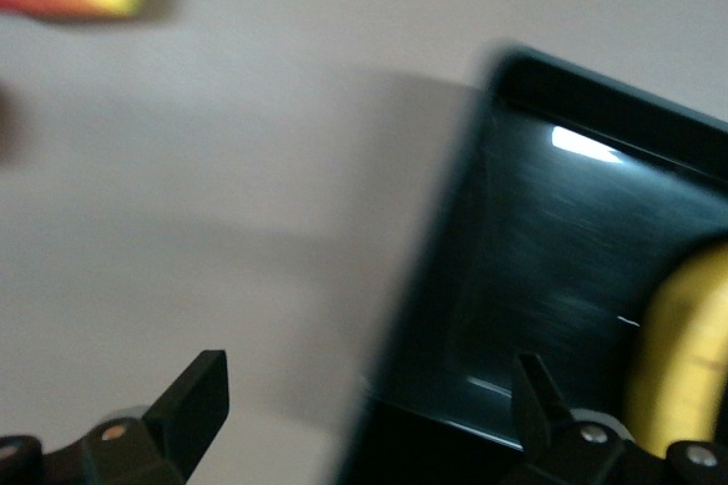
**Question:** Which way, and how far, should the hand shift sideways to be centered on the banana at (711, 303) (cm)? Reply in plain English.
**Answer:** The side-to-side move that centers the gripper on the banana at (711, 303) is 18.8cm right.

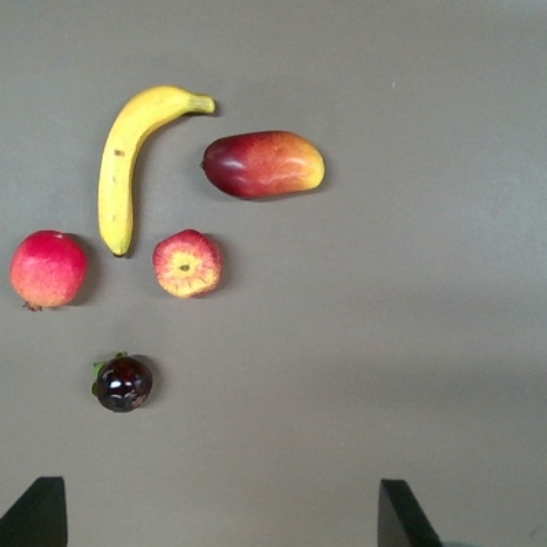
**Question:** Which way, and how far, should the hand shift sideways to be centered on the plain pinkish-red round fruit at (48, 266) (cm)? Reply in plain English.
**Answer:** The side-to-side move that centers the gripper on the plain pinkish-red round fruit at (48, 266) is 19.7cm left.

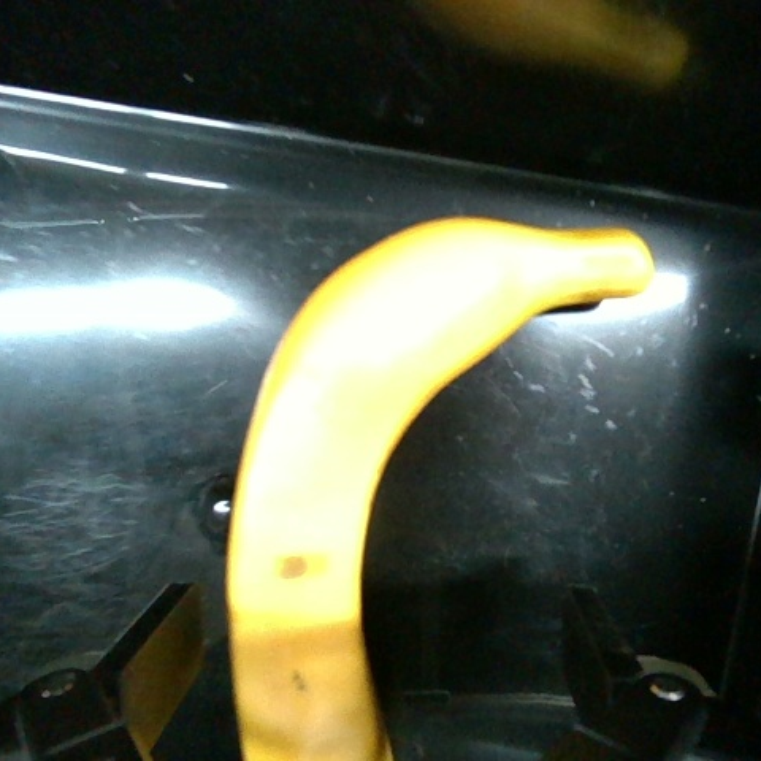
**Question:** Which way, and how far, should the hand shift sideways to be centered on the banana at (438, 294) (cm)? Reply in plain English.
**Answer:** The side-to-side move that centers the gripper on the banana at (438, 294) is 1.4cm right.

